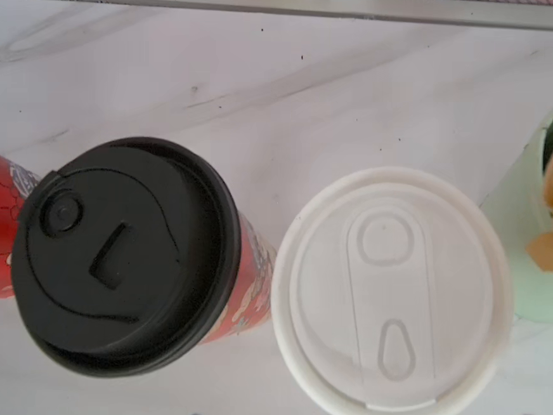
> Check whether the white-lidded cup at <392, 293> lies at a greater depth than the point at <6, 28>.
no
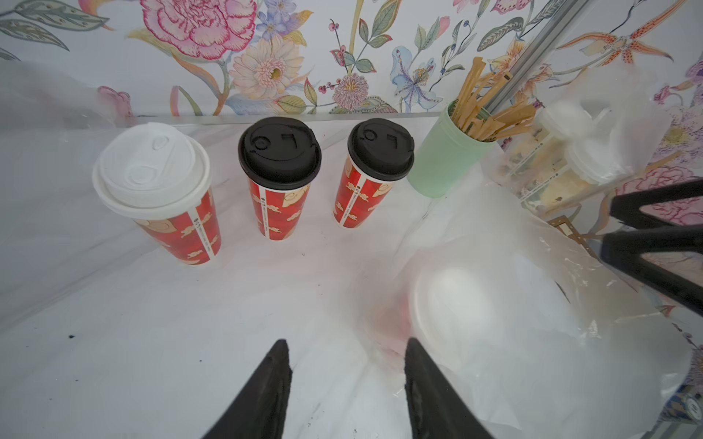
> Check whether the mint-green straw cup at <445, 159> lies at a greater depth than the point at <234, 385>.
yes
